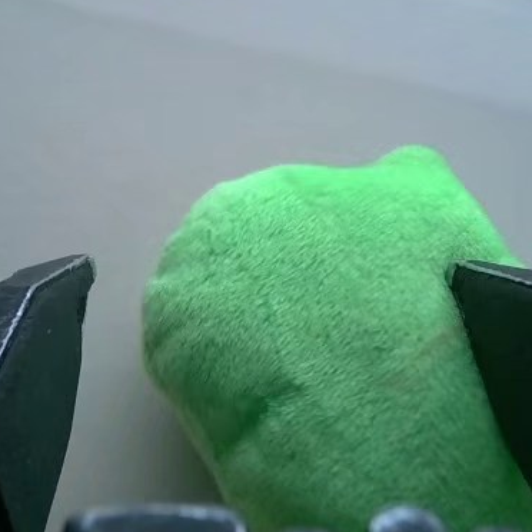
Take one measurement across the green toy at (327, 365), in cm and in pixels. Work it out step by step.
Actual span ~ 5.3 cm
Edges: (160, 387), (468, 347)
Apparent span = sqrt((468 - 160)**2 + (387 - 347)**2) = 311 px
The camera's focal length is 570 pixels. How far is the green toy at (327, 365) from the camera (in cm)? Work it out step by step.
Distance = focal length * actual span / apparent span = 570 * 5.3 / 311 = 9.7 cm
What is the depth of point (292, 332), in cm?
9.2
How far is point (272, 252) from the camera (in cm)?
10.0
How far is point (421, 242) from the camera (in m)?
0.104
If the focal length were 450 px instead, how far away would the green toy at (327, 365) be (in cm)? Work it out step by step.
Distance = focal length * actual span / apparent span = 450 * 5.3 / 311 = 7.7 cm
